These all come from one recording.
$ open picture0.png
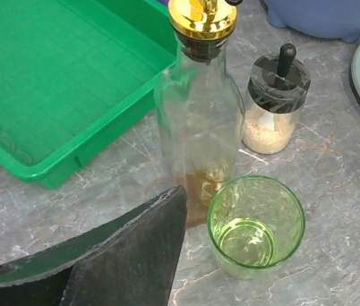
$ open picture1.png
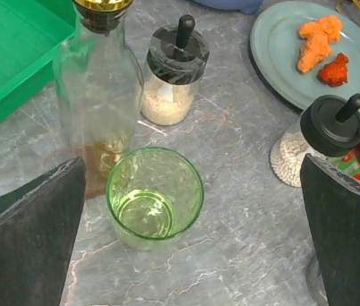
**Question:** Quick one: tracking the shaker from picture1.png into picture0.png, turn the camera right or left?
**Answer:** right

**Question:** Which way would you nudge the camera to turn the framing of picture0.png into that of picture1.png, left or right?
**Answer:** right

